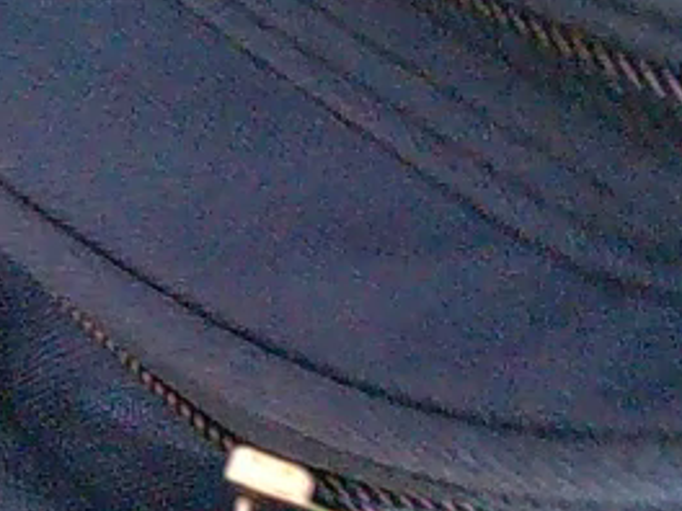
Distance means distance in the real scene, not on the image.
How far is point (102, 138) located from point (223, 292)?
0.75 inches

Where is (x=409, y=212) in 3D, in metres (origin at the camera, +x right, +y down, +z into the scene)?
(0.006, -0.004, 0.096)

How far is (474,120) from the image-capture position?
9.6 centimetres

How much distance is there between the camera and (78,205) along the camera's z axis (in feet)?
0.311

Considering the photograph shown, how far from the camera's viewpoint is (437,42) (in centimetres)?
9.7

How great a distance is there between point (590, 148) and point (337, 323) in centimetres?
2.8

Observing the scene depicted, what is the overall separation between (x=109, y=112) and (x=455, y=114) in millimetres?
33

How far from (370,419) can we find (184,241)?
24 millimetres

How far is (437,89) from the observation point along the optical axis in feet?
0.316

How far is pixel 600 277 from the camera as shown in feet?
0.317

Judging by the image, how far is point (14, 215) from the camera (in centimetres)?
9.5

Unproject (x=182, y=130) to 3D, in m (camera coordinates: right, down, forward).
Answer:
(-0.015, -0.012, 0.096)

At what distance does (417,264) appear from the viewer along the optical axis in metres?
0.096

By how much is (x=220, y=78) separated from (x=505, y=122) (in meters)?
0.027

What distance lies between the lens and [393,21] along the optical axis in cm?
9.7

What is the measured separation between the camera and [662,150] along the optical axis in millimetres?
94

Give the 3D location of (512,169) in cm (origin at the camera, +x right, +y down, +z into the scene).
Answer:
(1.6, -0.8, 9.6)
